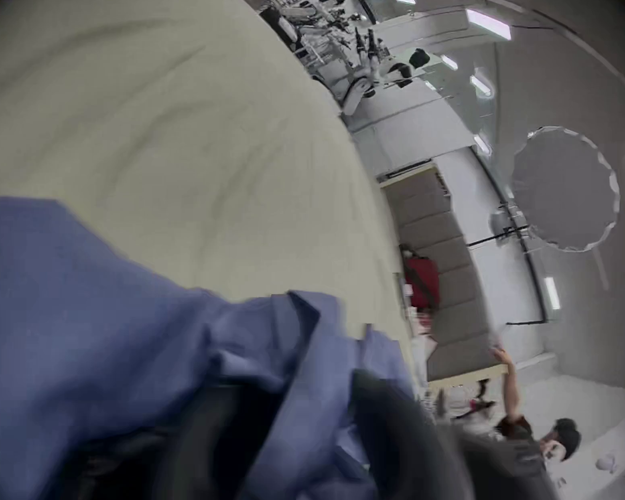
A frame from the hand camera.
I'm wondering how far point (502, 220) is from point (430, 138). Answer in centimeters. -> 507.0 cm.
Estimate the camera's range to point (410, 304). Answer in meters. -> 0.859 m.
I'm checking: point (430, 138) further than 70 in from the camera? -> Yes.
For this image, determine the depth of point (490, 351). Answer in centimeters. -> 71.9 cm.
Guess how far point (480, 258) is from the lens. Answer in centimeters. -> 566.4 cm.
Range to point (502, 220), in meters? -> 5.336 m.
